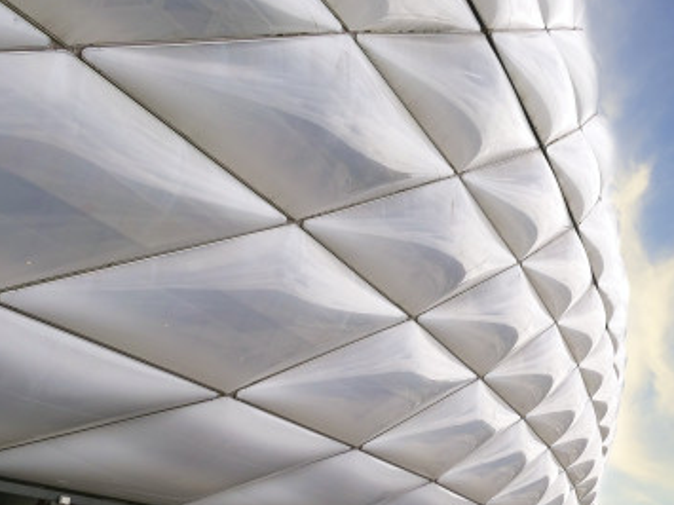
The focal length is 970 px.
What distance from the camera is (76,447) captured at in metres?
12.2

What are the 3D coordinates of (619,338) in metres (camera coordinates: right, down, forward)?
(7.27, 2.21, 24.26)

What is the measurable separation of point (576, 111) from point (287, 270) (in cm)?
604

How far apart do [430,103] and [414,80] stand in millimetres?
466

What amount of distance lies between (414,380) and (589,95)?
18.1 feet

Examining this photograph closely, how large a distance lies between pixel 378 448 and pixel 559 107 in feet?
19.7

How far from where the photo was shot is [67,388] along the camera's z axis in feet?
36.4

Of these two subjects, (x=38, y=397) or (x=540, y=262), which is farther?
(x=540, y=262)

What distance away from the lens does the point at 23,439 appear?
11.7 meters

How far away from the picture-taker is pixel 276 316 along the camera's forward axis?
1155 cm

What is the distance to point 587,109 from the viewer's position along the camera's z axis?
15.9 meters

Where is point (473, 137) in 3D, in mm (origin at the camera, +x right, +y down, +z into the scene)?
(1690, -1392, 11957)

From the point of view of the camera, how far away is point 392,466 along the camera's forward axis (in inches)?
631

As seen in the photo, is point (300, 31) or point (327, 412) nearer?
point (300, 31)

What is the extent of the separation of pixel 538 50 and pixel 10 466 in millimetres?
8427

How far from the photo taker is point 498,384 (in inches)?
669

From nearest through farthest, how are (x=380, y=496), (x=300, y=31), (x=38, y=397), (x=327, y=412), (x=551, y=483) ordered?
(x=300, y=31), (x=38, y=397), (x=327, y=412), (x=380, y=496), (x=551, y=483)

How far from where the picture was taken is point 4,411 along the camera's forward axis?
11055 mm

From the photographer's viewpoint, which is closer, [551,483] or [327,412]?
[327,412]

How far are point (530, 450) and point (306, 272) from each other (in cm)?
1062

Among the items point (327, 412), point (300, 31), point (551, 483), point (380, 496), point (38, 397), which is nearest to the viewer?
point (300, 31)

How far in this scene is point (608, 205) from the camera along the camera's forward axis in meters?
19.4

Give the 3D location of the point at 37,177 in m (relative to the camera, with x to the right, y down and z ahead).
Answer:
(-2.59, -0.63, 8.88)
